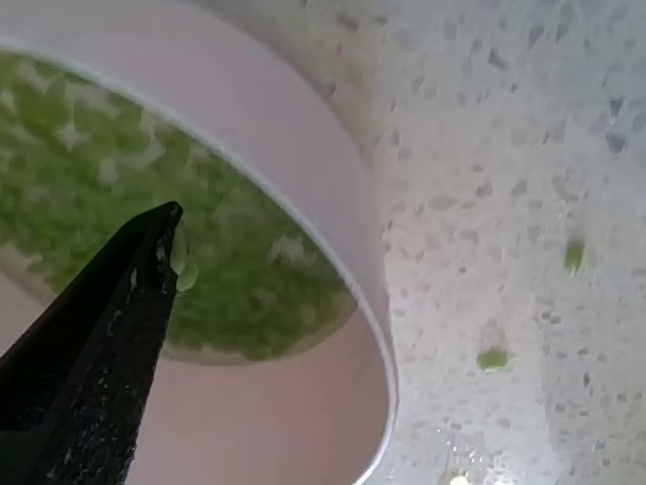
Question: Tell me how far into the scene the surface at (x=304, y=355) sits, measured from the camera.
Answer: 18.2 cm

Question: Report the depth value at the surface at (x=579, y=337).
Answer: 16.1 cm

Question: What distance is the surface at (x=254, y=243) from the camera at?
Answer: 16.5 cm

Question: What depth does the camera see the surface at (x=96, y=198) at?
Answer: 16.7 cm

Question: I want to know how far the surface at (x=531, y=144) is from the camera.
Answer: 13.1 cm

Question: how far away is the surface at (x=254, y=243) from the surface at (x=96, y=198)
Answer: 3.9 cm

Question: Estimate depth: the surface at (x=411, y=227).
Answer: 15.0 cm

Question: is the surface at (x=643, y=244) closer than 30 cm to the camera
Answer: Yes

